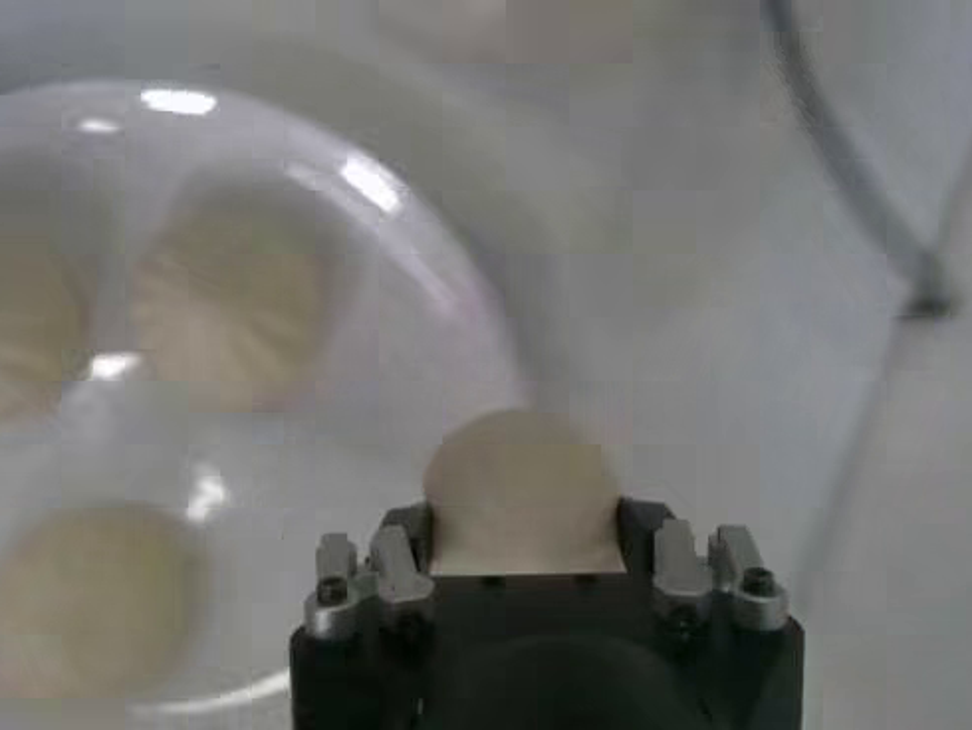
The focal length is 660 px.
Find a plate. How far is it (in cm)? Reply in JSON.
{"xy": [449, 326], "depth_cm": 31.2}
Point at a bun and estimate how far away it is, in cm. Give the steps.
Location: (520, 488)
Edges: (425, 496), (620, 489)
Size in pixels = √((620 − 425)² + (496 − 489)²) = 195 px
True size ≈ 6.9 cm
Distance = focal length × true size ÷ size in pixels = 660 × 6.9 ÷ 195 = 23.4 cm
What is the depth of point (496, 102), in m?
0.326
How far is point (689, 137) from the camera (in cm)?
35.2
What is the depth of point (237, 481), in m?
0.300
